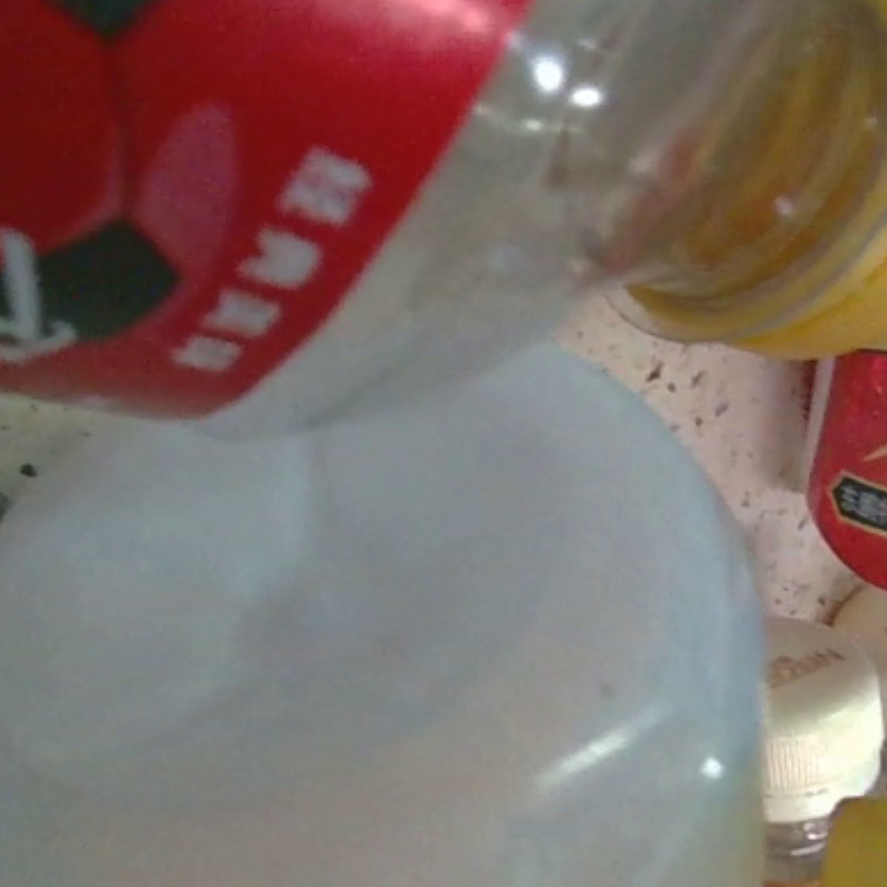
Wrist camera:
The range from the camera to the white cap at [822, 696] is 128 mm.
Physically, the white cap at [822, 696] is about 30 mm in length.
